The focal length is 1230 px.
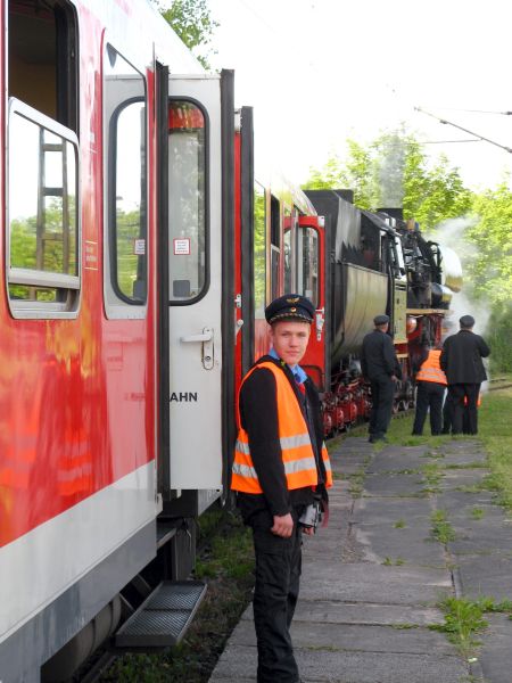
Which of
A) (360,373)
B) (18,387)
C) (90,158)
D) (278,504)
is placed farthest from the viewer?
(360,373)

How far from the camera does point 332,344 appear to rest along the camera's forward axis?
58.5ft

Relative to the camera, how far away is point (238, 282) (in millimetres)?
6375

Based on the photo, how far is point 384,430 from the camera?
16609 millimetres

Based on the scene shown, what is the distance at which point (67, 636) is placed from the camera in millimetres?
3715

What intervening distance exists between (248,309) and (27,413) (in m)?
2.75

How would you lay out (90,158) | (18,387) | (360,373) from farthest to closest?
(360,373) → (90,158) → (18,387)

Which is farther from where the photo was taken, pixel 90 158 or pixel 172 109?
pixel 172 109

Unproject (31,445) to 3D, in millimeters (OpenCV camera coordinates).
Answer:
(-608, 282, 3326)

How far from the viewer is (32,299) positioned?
3418mm

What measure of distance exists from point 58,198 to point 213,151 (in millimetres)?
1985

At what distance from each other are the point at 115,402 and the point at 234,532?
558 centimetres

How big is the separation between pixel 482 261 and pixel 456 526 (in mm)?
46495

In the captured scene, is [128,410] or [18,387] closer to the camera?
[18,387]

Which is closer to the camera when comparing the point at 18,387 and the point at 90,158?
the point at 18,387

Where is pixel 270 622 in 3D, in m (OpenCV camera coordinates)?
(0.06, 1.19, 5.21)

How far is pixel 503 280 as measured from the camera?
5350 cm

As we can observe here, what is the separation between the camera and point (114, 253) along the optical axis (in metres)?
4.48

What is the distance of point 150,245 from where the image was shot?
201 inches

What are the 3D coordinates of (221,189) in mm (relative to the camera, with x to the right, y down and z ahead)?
(-158, -692, 5598)

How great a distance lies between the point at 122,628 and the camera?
198 inches

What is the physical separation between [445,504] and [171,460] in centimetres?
546

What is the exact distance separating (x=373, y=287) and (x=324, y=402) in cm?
382
